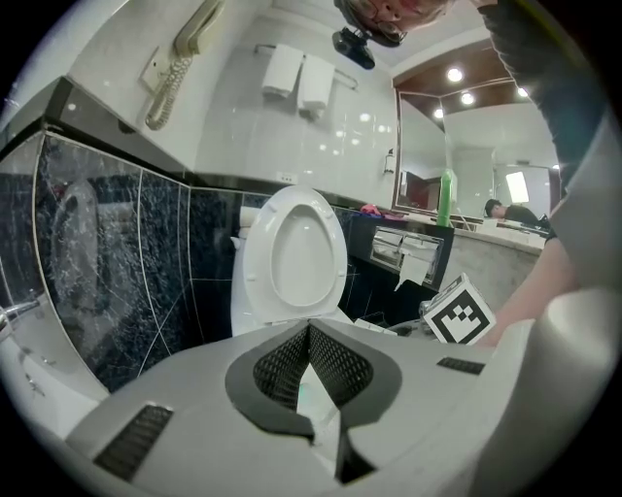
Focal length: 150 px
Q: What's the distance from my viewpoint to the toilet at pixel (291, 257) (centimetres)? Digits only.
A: 48.1
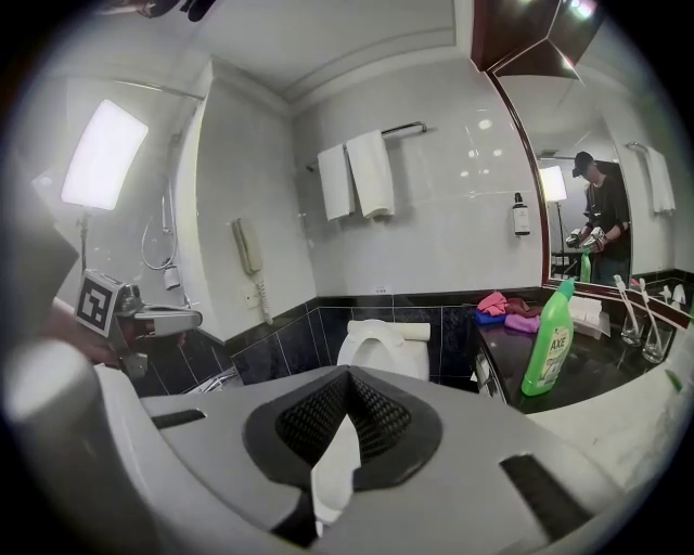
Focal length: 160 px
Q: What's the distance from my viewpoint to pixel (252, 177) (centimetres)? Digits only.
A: 60.0
